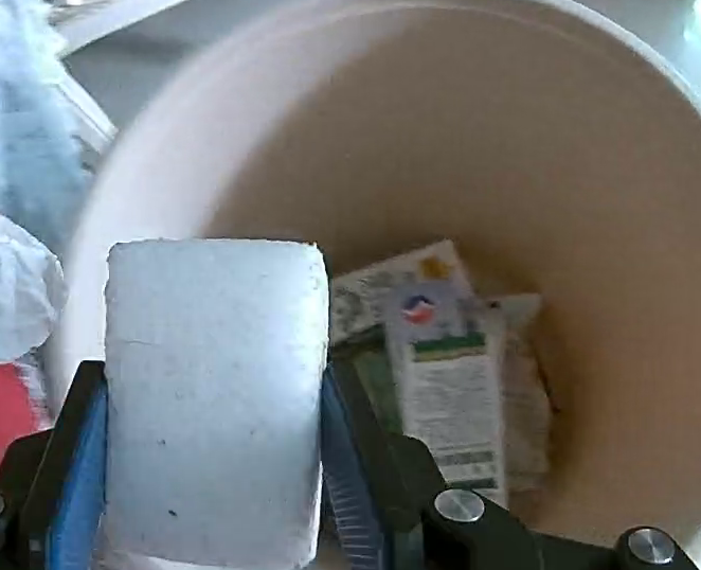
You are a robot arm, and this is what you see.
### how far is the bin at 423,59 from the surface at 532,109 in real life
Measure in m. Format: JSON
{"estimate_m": 0.057}

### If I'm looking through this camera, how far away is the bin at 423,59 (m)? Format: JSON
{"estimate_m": 0.285}

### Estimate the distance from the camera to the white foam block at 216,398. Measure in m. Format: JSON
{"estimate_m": 0.105}

